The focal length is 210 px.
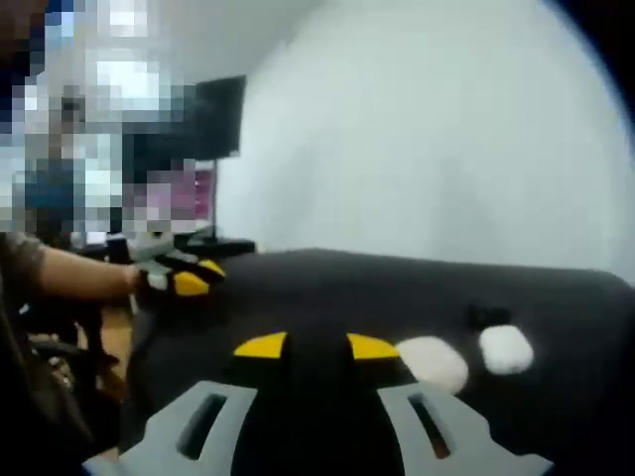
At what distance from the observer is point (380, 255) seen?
70.6 cm

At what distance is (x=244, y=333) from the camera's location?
0.640 ft

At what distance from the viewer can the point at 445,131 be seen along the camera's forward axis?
45.8 cm

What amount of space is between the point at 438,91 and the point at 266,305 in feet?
2.318

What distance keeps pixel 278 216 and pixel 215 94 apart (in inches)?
30.04

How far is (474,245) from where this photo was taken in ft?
1.471

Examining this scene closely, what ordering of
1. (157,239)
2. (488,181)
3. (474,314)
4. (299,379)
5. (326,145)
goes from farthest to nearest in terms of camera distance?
(326,145)
(488,181)
(157,239)
(474,314)
(299,379)

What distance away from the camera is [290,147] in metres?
1.071

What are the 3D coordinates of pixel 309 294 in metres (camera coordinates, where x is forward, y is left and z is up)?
(0.326, 0.015, -0.088)

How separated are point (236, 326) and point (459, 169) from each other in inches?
23.90

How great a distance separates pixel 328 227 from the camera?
0.905 meters

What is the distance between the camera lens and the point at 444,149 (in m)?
0.477

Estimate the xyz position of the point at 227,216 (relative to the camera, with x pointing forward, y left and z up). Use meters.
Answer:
(2.095, 0.972, 0.240)

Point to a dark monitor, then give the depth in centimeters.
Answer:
(218, 114), 64.1 centimeters

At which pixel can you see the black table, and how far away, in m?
(327, 288), 0.361 m

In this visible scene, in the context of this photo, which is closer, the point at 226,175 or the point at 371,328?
the point at 371,328

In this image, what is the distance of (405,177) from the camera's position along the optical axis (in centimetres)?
59.8

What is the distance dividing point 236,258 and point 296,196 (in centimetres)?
48.9

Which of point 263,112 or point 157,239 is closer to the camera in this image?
point 157,239
